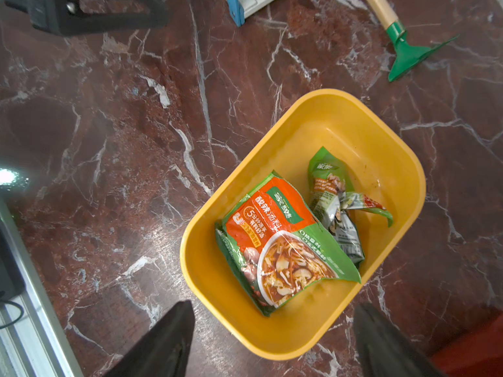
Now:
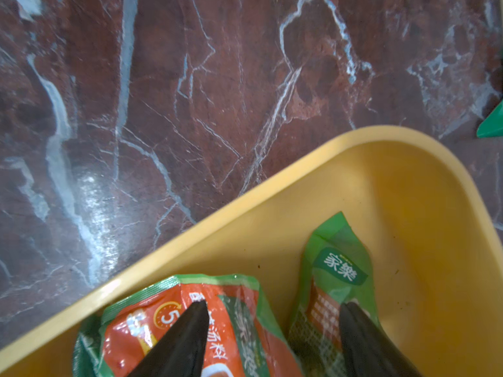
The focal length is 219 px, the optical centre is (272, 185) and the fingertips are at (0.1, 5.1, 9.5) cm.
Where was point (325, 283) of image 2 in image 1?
[318, 174]
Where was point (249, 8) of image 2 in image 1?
[250, 67]
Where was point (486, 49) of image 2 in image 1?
[378, 36]
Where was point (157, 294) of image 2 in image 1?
[242, 205]
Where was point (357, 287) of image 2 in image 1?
[333, 170]
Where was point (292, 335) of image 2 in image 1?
[311, 203]
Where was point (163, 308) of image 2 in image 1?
[246, 209]
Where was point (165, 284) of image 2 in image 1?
[244, 199]
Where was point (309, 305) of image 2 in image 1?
[313, 185]
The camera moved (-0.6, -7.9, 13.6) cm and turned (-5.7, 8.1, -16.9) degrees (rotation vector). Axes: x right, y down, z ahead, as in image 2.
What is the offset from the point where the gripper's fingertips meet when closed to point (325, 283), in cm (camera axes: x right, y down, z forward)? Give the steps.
Match in image 1: (318, 174)
Lens distortion: small, but non-square pixels can throw off triangulation
Estimated depth ≈ 12.3 cm
Right of the camera ≈ 3.0 cm
Down from the camera ≈ 5.1 cm
From the fingertips = (right, down, depth) − fingertips = (3.0, 5.1, 12.3) − (0.1, 5.1, 9.5) = (2.9, 0.0, 2.8) cm
Would closing now pinch that exact spot? no
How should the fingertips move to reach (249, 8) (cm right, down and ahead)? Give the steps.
Match in image 1: (250, 67)
Lens distortion: small, but non-square pixels can throw off triangulation
Estimated depth ≈ 13.8 cm
Right of the camera ≈ -1.4 cm
Down from the camera ≈ -10.4 cm
From the fingertips = (right, down, depth) − fingertips = (-1.4, -10.4, 13.8) − (0.1, 5.1, 9.5) = (-1.5, -15.5, 4.3) cm
Would closing now pinch that exact spot? no
